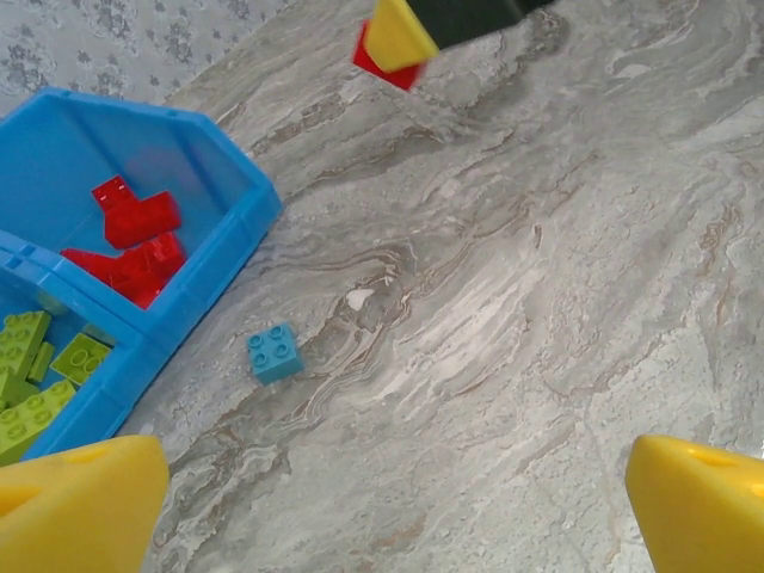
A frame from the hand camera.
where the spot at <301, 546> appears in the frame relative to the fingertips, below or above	Below.
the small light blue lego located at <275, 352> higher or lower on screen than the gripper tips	Higher.
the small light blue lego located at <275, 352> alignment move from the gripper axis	3.2 in to the left, then 4.3 in down.
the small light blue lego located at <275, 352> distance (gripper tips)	9.6 in.
